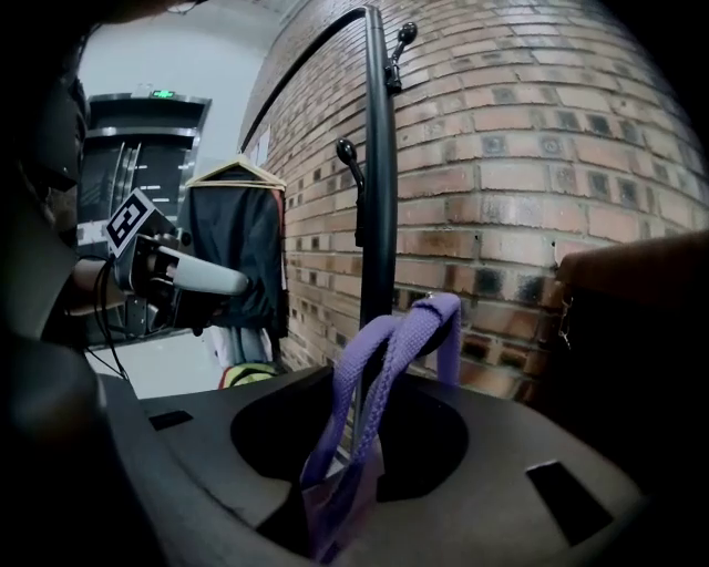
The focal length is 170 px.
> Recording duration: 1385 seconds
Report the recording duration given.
The recording duration is 1385 seconds.
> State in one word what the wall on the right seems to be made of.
Brick
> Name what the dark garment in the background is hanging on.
A light-coloured hanger
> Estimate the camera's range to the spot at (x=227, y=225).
576 millimetres
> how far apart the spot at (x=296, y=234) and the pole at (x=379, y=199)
602 millimetres
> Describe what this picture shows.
A wrist or gripper camera view shows purple straps near a black metal rack against a brick wall, with dark clothing on a hanger and dark double doors in the background.
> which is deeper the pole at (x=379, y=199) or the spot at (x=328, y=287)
the spot at (x=328, y=287)
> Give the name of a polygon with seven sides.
A heptagon
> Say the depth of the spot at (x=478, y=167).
223 millimetres
